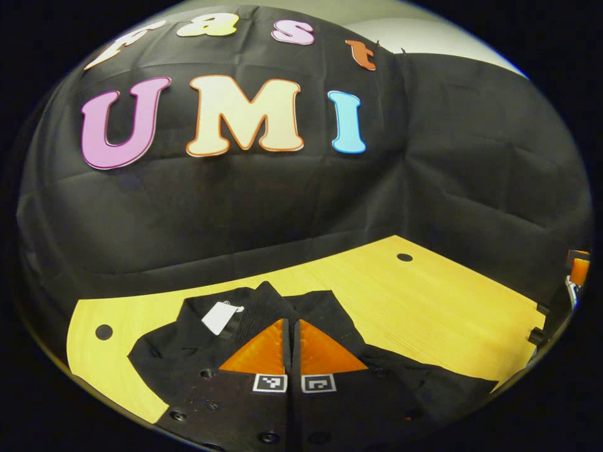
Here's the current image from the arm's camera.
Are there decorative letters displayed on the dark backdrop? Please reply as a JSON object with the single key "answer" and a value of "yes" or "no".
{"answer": "yes"}

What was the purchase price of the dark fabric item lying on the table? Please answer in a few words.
The photo cannot show that.

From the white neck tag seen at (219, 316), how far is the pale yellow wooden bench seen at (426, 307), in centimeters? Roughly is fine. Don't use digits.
Forty centimetres.

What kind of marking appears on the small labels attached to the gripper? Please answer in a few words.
Black-and-white square fiducial patterns

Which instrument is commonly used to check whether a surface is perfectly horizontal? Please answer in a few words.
A spirit level

